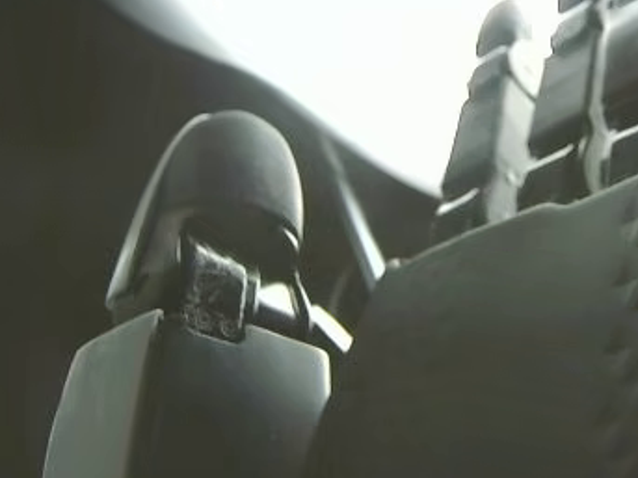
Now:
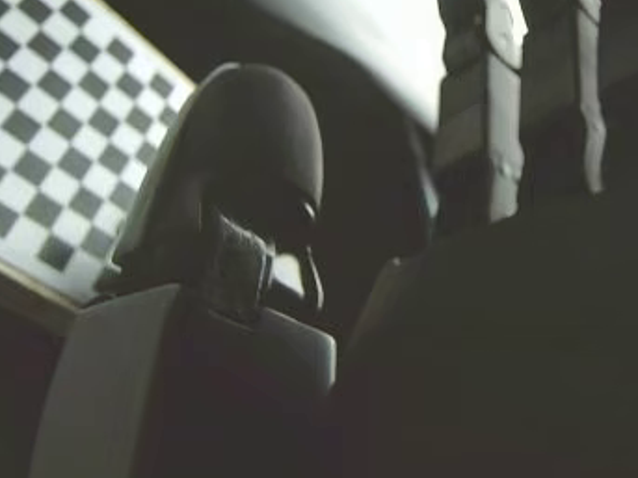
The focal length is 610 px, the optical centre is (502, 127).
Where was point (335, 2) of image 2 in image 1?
[236, 24]
